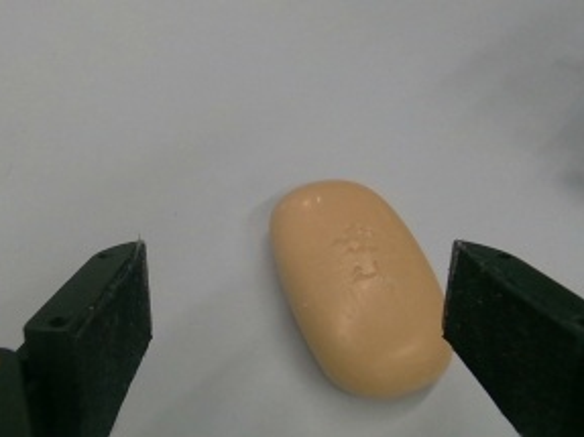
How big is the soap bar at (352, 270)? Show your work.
Actual size ≈ 8.7 cm
Opposite edges: (314, 184), (407, 394)
Size in pixels = √((407 - 314)² + (394 - 184)²) = 230 px
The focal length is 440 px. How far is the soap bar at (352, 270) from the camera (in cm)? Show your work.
Distance from the camera = focal length × actual size / size in pixels = 440 × 8.7 / 230 = 16.6 cm
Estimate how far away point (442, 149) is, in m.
0.232
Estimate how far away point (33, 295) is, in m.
0.171
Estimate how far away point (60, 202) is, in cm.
19.6
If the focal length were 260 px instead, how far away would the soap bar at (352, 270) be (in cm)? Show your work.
Distance from the camera = focal length × actual size / size in pixels = 260 × 8.7 / 230 = 9.8 cm
